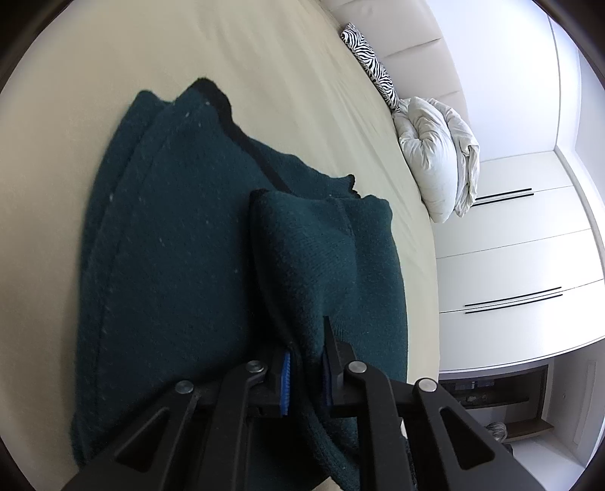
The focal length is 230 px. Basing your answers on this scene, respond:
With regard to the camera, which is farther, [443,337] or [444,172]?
[443,337]

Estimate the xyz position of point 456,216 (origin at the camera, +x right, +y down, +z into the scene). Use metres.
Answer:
(1.444, -0.408, 1.785)

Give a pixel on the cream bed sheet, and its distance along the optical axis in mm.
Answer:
[264, 68], 187 mm

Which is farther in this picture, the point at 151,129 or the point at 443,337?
the point at 443,337

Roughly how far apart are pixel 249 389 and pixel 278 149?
186 mm

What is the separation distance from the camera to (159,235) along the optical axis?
0.083 m

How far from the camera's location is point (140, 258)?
0.248ft

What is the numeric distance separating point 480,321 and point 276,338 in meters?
2.060

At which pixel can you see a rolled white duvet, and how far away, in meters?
(438, 155), 0.857 meters

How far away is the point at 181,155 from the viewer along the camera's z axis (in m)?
0.093

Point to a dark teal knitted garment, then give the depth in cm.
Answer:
[181,241], 9.2 cm

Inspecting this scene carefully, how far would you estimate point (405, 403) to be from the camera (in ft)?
0.202

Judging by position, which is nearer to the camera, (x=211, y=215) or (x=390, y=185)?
(x=211, y=215)

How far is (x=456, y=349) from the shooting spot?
151.4 centimetres

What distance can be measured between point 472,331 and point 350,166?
190.6 cm

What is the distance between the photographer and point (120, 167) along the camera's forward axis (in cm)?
6.7

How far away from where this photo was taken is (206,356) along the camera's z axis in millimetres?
92

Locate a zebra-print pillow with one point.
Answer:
(372, 64)

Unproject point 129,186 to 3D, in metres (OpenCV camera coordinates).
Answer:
(-0.071, -0.030, 0.071)

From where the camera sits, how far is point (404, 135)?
3.179 ft

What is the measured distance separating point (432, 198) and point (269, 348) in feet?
4.211
